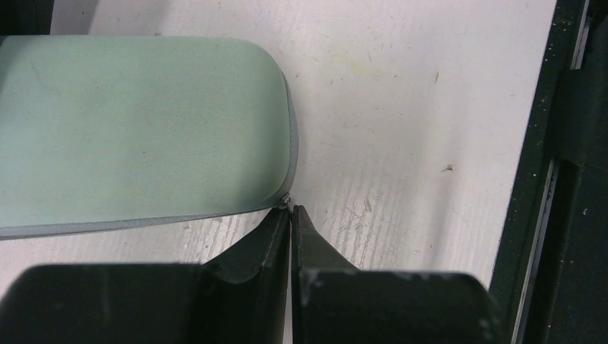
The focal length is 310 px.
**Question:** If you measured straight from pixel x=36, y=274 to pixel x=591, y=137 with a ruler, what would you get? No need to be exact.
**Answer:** 24 cm

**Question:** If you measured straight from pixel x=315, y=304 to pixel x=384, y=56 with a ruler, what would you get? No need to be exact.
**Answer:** 16 cm

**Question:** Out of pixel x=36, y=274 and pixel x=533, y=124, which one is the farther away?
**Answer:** pixel x=533, y=124

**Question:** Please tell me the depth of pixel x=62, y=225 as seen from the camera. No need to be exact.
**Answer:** 11 cm

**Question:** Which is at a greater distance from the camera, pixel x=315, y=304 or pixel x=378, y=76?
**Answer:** pixel x=378, y=76

